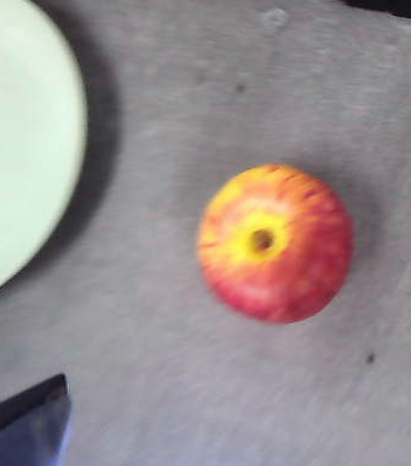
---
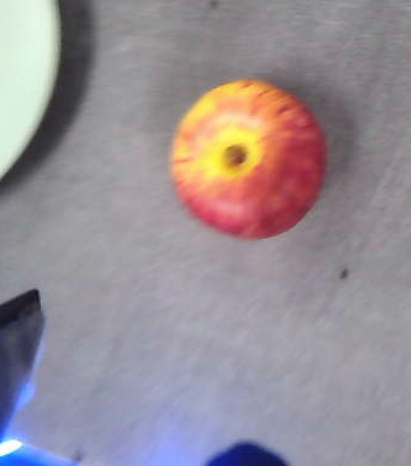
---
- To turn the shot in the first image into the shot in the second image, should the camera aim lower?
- yes
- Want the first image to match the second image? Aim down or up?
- down
